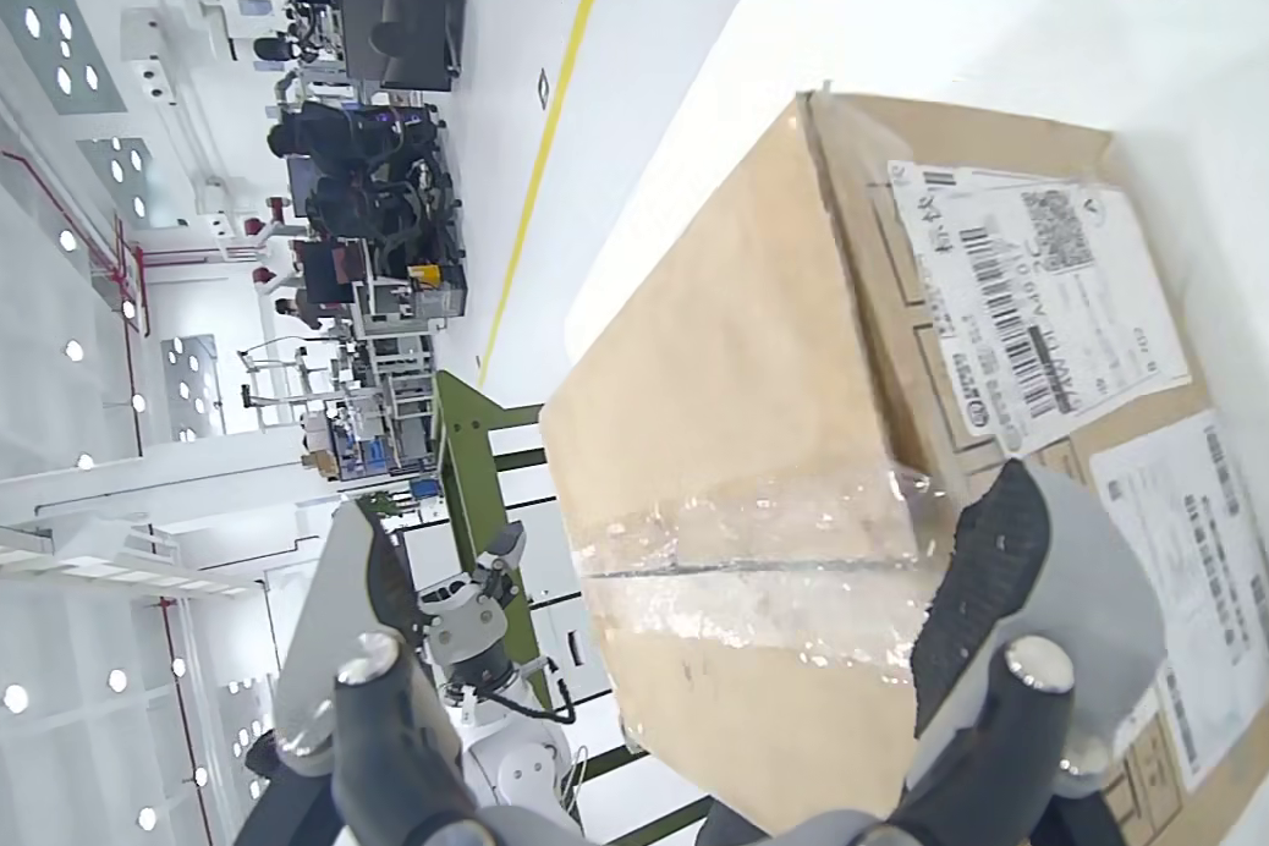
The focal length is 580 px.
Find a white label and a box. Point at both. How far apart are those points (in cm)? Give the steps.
White label: at (1171, 490), depth ≈ 17.5 cm
Box: at (758, 445), depth ≈ 18.3 cm
Offset across the image ≈ 13.2 cm
Depth offset = 18.3 - 17.5 = 0.8 cm
Distance = √(offset across the image² + depth offset²) = √(13.2² + 0.8²) = 13.2 cm
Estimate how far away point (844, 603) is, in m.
0.166
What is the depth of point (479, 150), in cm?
349.7
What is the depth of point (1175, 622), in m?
0.163
